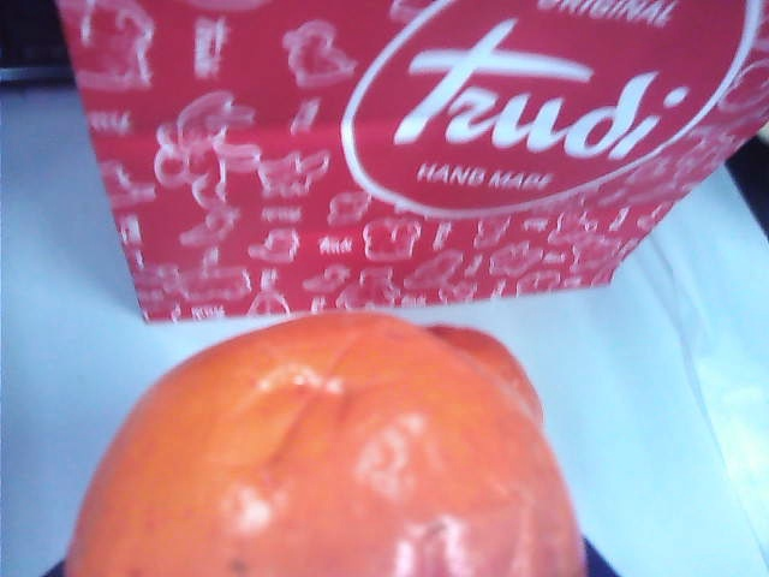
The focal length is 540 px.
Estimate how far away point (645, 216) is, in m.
0.245
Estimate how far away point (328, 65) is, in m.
0.134
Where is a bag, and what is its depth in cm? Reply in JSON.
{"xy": [308, 155], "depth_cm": 16.4}
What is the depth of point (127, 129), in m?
0.141
